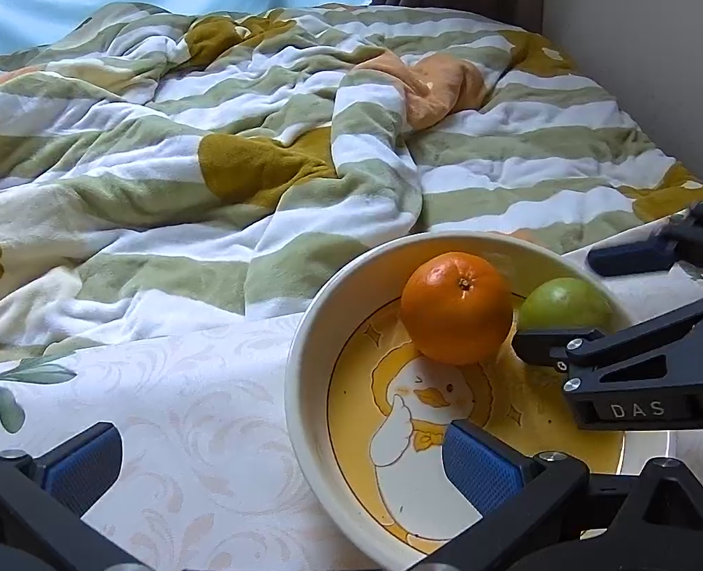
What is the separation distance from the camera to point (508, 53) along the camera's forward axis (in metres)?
0.91

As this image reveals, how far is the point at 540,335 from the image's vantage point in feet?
0.74

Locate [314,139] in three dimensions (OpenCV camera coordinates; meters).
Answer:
(-0.047, -0.201, 0.696)

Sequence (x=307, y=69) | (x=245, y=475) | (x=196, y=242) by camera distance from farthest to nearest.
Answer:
1. (x=307, y=69)
2. (x=196, y=242)
3. (x=245, y=475)

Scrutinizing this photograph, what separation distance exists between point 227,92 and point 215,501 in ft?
2.38

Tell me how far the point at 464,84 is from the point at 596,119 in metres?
0.23

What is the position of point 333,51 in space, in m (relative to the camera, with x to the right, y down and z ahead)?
(-0.022, -0.405, 0.836)

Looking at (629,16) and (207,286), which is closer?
(207,286)

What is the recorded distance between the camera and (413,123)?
28.66 inches

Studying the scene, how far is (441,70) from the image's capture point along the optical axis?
80.8 centimetres

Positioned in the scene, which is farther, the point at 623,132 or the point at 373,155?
the point at 623,132

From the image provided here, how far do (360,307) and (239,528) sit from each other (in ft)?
0.41

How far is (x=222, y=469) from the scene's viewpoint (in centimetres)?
22.5

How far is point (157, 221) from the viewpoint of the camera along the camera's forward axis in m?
0.58

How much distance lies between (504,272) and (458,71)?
24.73 inches

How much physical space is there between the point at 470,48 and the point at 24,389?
908 mm

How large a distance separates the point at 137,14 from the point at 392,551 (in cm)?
111.4

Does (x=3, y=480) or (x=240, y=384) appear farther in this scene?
(x=240, y=384)

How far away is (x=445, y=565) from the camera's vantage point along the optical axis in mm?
64

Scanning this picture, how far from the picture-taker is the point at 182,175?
0.58 metres

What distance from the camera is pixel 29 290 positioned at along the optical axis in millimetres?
498

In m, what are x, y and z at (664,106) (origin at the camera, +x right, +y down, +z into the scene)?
(0.654, -0.368, 0.883)

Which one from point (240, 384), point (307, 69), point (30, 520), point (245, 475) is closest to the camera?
point (30, 520)
